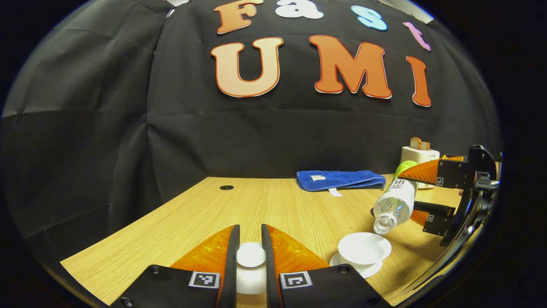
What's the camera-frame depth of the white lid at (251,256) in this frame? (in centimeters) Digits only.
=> 9.5
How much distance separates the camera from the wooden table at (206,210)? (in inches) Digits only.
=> 16.1
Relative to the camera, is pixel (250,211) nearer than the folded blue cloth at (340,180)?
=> yep
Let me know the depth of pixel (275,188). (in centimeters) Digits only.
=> 63.6
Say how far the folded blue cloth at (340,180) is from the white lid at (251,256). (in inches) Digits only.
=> 23.8
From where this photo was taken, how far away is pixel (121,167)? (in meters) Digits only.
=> 0.420
